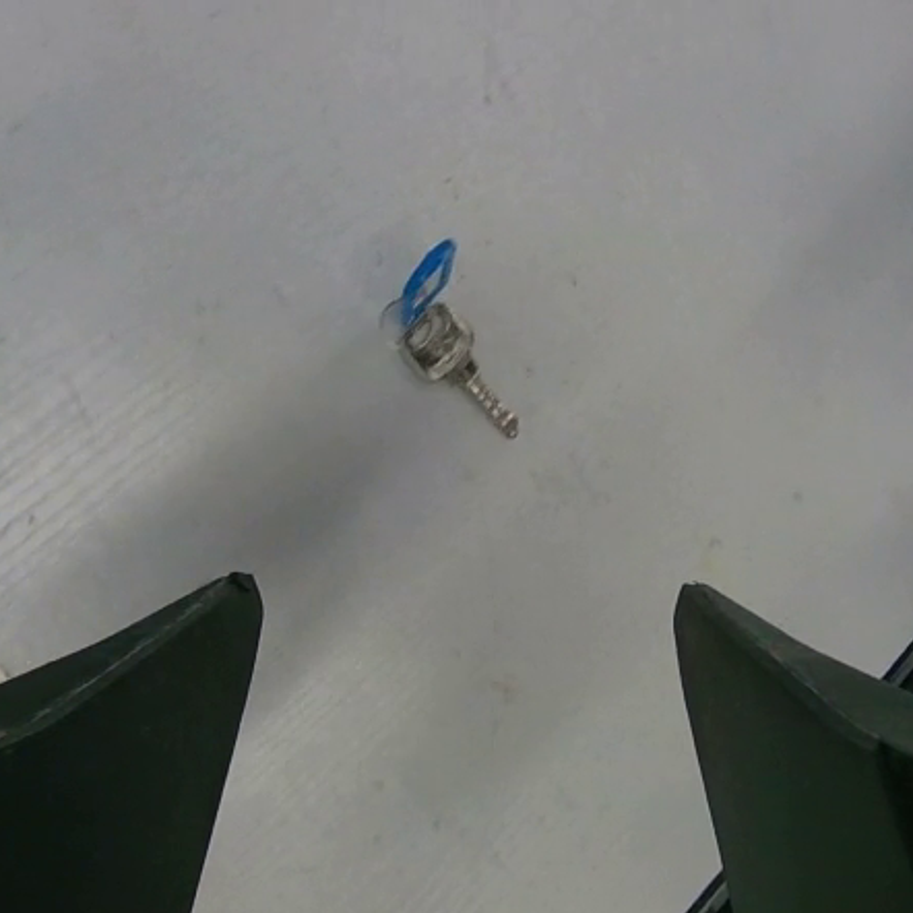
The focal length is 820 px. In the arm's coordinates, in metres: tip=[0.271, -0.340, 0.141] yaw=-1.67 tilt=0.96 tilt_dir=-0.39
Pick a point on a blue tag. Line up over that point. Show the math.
Blue tag: pixel (432, 273)
Spot straight below the gripper: (331, 562)
Error right in the image ≈ 0.032 m
Error up in the image ≈ 0.097 m
Image right, in the arm's axes = (cos(yaw), sin(yaw)) = (cos(-1.67), sin(-1.67)) = (-0.099, -0.995)
Image up, in the arm's axes = (-sin(yaw), cos(yaw)) = (0.995, -0.099)
Move = error right × image right + error up × image up = 0.032 × (-0.099, -0.995) + 0.097 × (0.995, -0.099) = (0.093, -0.041) m
Target = tip + move = (0.271, -0.340) + (0.093, -0.041) = (0.364, -0.381) m
Distance to move = √(0.093² + (-0.041)²) = 0.102 m
Lined up to begin with (within 0.02 m)? 0.102 ≥ 0.02, so no
